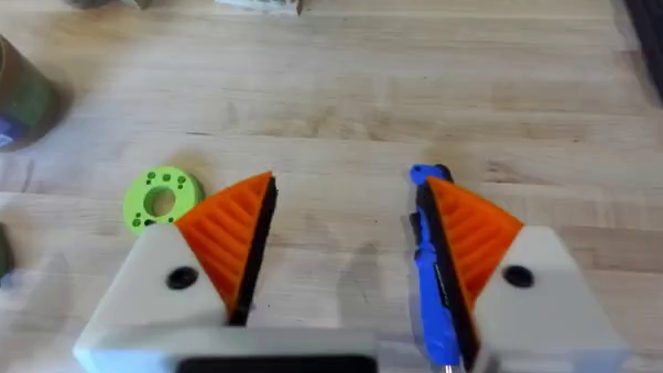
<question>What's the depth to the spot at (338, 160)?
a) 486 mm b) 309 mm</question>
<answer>a</answer>
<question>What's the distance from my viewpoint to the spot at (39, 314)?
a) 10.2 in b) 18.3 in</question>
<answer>b</answer>
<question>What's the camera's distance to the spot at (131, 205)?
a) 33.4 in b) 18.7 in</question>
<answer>b</answer>
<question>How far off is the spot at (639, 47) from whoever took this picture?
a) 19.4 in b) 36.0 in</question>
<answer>a</answer>
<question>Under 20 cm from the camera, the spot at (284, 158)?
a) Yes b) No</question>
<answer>b</answer>
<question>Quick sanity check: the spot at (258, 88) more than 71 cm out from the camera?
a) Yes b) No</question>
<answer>b</answer>
